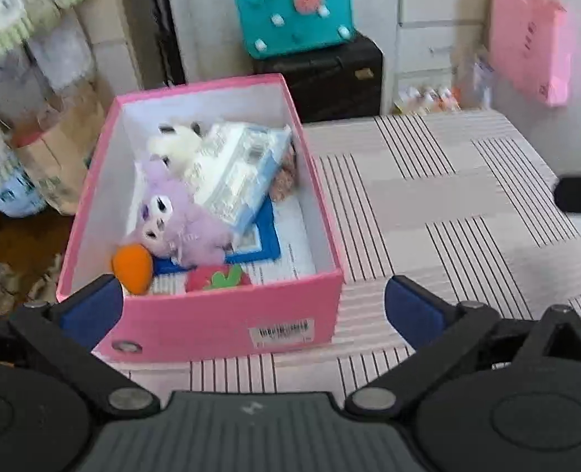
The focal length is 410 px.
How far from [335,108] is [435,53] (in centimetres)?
49.8

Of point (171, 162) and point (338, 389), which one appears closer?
point (338, 389)

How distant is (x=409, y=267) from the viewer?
0.406 meters

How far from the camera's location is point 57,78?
1060 mm

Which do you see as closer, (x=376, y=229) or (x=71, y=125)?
(x=376, y=229)

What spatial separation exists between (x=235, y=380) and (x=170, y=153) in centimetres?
25.4

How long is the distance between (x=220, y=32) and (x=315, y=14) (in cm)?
31.1

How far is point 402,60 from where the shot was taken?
127.4 cm

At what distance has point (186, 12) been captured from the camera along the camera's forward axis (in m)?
1.018

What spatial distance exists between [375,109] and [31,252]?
4.080 ft

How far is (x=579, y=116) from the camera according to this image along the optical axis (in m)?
0.868

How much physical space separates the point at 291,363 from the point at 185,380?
0.301 feet

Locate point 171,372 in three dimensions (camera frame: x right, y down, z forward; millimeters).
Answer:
(-100, 121, 338)

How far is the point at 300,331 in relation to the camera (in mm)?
321

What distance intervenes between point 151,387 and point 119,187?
0.223 meters

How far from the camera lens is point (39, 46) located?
0.966m

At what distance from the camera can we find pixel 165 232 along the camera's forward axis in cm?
37.7

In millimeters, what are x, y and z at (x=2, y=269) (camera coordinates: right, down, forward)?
(-943, 141, 1136)

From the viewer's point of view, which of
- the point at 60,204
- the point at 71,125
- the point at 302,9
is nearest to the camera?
the point at 302,9

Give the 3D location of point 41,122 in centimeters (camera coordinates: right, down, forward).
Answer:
(-73.0, -31.8, 102.9)

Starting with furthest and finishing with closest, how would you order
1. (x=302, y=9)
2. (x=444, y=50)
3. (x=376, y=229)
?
1. (x=444, y=50)
2. (x=302, y=9)
3. (x=376, y=229)

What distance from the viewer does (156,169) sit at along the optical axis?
37.6 centimetres

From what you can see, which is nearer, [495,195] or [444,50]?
[495,195]
